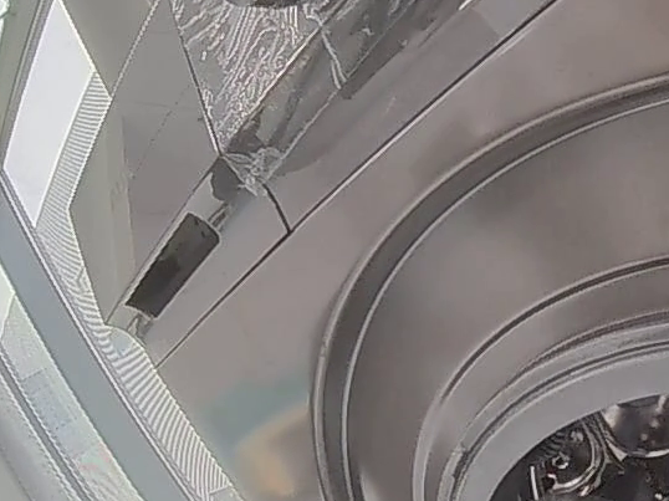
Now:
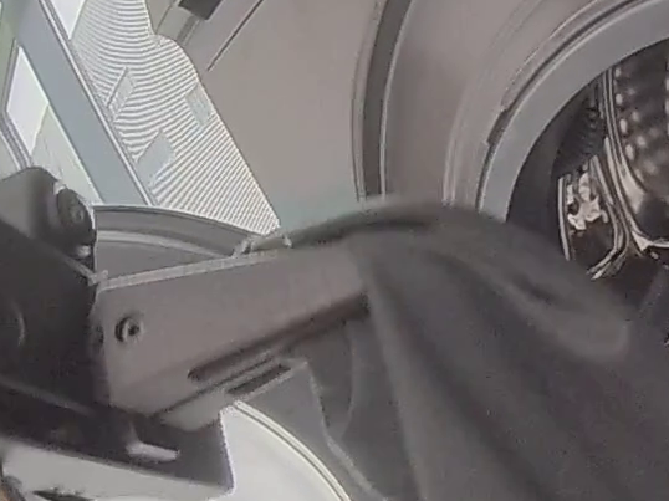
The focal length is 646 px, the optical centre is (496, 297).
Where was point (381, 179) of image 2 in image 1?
[346, 478]
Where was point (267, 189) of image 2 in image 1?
[231, 479]
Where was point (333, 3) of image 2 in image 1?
[278, 331]
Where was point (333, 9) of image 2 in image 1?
[279, 337]
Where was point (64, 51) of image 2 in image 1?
[29, 243]
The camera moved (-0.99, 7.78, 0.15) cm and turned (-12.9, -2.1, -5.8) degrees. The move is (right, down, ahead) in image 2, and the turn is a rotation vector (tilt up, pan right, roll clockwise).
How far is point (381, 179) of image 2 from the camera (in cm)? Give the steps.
Same point in image 1: (346, 478)
Lens distortion: too large to triangulate
Depth ≈ 34.0 cm
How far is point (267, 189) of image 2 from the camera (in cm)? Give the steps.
Same point in image 1: (231, 479)
Lens distortion: too large to triangulate
Depth ≈ 39.7 cm
